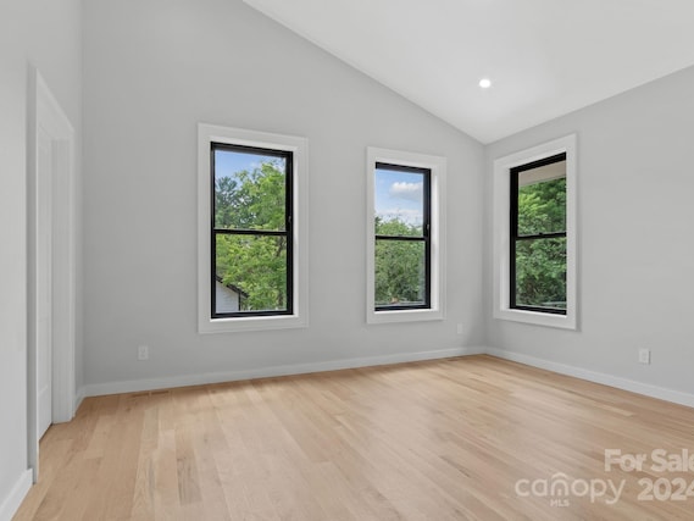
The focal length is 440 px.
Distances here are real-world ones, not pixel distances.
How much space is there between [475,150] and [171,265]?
11.9 ft

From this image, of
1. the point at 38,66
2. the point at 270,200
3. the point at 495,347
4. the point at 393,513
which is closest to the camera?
the point at 393,513

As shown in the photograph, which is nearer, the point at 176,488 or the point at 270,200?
the point at 176,488

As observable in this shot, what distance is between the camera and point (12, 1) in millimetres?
1871

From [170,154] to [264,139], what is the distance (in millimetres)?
850

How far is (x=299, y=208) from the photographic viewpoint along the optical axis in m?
4.22

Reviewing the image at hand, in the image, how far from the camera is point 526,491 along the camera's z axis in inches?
79.9

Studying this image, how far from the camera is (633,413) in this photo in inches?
123

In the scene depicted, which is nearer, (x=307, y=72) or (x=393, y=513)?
(x=393, y=513)

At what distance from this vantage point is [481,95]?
440 centimetres

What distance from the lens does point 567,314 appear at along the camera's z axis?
4.19 meters

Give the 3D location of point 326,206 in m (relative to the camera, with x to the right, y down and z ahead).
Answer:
(-0.21, -0.54, 4.37)

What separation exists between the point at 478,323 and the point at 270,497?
3.78m

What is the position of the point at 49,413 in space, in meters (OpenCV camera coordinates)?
(-1.94, 0.99, 2.82)

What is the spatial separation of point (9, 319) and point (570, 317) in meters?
4.23

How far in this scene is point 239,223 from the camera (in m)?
4.11

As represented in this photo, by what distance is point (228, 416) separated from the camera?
303 centimetres

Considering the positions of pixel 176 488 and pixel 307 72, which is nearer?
pixel 176 488

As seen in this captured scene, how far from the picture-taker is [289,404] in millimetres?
3299

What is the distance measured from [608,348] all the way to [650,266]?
31.3 inches

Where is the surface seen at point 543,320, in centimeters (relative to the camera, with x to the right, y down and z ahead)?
(198, 60, 444)

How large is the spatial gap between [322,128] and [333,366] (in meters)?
2.38

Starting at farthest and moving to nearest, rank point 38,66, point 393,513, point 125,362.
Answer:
point 125,362
point 38,66
point 393,513
